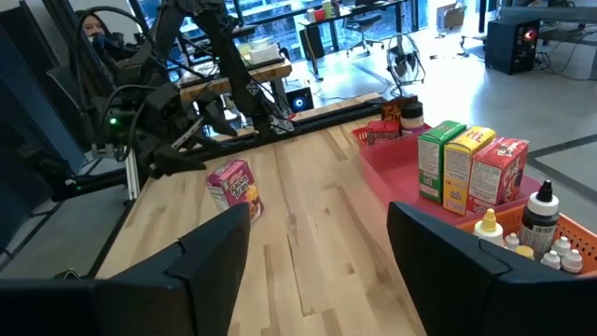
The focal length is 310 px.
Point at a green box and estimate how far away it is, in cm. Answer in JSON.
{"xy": [442, 133], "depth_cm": 47.4}
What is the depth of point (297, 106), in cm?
257.2
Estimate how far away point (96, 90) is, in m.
0.738
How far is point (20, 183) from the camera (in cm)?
260.2
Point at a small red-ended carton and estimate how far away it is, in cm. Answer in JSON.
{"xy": [500, 160], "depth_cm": 39.0}
